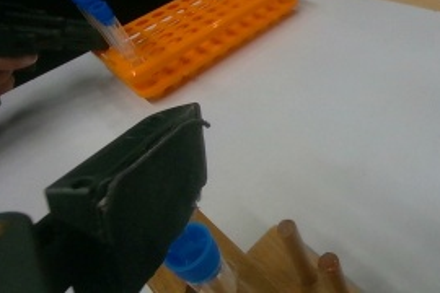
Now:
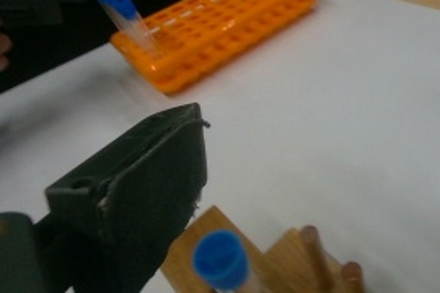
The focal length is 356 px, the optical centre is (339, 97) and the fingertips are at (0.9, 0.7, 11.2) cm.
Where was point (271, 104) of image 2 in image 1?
[254, 106]
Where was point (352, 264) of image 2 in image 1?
[329, 254]
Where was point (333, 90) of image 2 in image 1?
[316, 89]
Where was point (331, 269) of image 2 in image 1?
[312, 263]
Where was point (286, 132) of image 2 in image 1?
[269, 132]
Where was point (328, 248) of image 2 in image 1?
[309, 242]
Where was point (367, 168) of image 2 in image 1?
[350, 164]
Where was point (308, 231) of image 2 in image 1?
[286, 225]
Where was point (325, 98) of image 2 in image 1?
[308, 97]
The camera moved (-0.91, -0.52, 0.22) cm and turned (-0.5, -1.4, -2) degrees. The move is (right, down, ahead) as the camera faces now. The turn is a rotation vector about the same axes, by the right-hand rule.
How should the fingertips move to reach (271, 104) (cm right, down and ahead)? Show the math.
Match in image 1: (254, 106)
Lens distortion: small
Without the rotation = (254, 106) rotated by (0.5, 1.4, 2) degrees = (263, 100)
Disparity in x = 263 - 271 = -8 px, too small to triangulate
Estimated depth ≈ 36.4 cm
Right of the camera = (x - centre x) × depth / focal length = (271 - 339) × 36.4 / 356 = -7.0 cm
Down from the camera = (y - centre y) × depth / focal length = (104 - 97) × 36.4 / 356 = 0.7 cm
Offset = (right, down, depth) - fingertips = (-7.0, 0.7, 36.4) - (0.9, 0.7, 11.2) = (-7.9, 0.0, 25.2) cm
Would closing now pinch that exact spot? no
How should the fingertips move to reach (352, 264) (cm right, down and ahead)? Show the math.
Match in image 1: (329, 254)
Lens distortion: small
Without the rotation = (329, 254) rotated by (0.5, 1.4, 2) degrees = (332, 250)
Disparity in x = 332 - 352 = -20 px
Pixels from centre = 332 - 339 = -7 px
Depth = (focal length × move right - pixels from centre × move ahead) / disparity = (356 × (-0.91) - (-7) × 0.22) / (-20) = (-323.96 - (-1.54)) / (-20) = -322.42 / (-20) = 16.1 cm
Right of the camera = (x - centre x) × depth / focal length = (352 - 339) × 16.1 / 356 = 0.6 cm
Down from the camera = (y - centre y) × depth / focal length = (264 - 97) × 16.1 / 356 = 7.6 cm
Offset = (right, down, depth) - fingertips = (0.6, 7.6, 16.1) - (0.9, 0.7, 11.2) = (-0.3, 6.9, 4.9) cm
Would closing now pinch that exact spot? no
